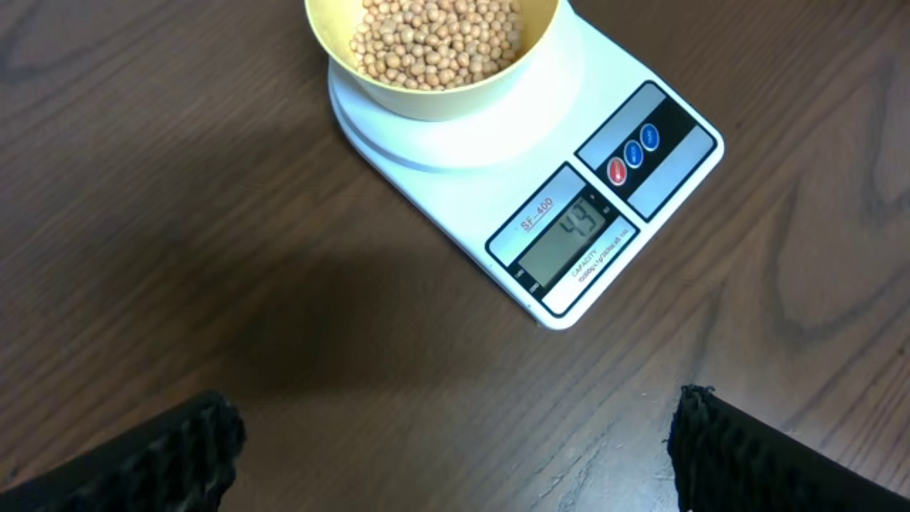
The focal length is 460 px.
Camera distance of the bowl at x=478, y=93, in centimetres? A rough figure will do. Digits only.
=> 20
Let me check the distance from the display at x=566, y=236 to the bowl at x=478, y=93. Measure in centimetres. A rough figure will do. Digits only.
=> 9
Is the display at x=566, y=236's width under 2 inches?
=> Yes.
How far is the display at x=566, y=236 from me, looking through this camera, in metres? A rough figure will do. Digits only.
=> 0.25
